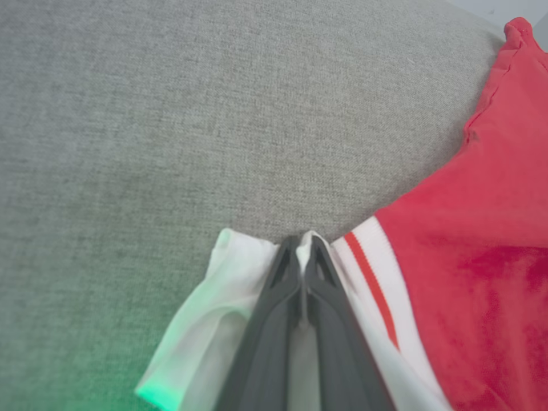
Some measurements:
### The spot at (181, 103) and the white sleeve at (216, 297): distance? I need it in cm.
7.4cm

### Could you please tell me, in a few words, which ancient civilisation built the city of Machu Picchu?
The Inca civilisation

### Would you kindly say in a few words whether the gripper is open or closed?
Closed on some fabric

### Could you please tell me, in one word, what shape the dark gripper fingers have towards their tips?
Tapered

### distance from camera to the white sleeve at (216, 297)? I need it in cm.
8.2cm

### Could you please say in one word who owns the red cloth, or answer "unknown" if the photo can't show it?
Unknown

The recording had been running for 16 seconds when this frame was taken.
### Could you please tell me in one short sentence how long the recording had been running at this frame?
It had been running for 16 seconds.

